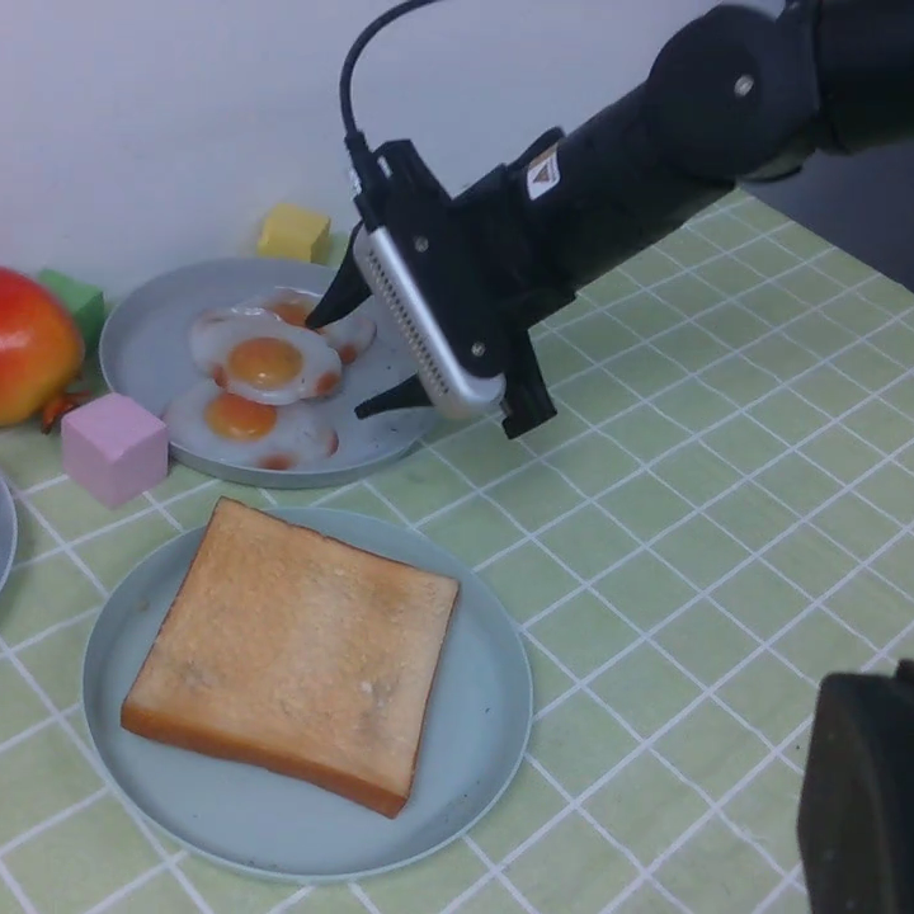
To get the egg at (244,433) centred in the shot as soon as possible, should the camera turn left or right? Left
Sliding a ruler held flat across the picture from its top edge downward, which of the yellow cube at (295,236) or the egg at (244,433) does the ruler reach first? The yellow cube
